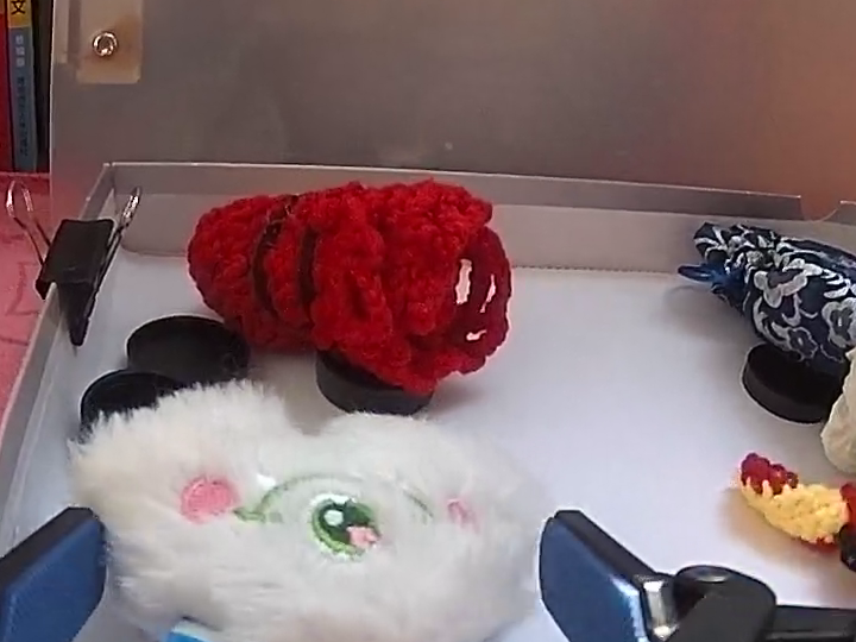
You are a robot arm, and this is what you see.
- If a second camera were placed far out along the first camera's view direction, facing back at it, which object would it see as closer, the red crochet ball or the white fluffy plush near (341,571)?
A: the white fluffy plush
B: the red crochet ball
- B
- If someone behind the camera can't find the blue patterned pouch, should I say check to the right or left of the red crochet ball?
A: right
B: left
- A
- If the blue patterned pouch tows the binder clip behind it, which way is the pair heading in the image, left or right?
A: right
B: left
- A
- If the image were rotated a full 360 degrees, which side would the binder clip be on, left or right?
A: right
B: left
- B
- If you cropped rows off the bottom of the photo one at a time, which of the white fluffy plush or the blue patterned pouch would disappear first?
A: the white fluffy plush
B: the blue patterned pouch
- A
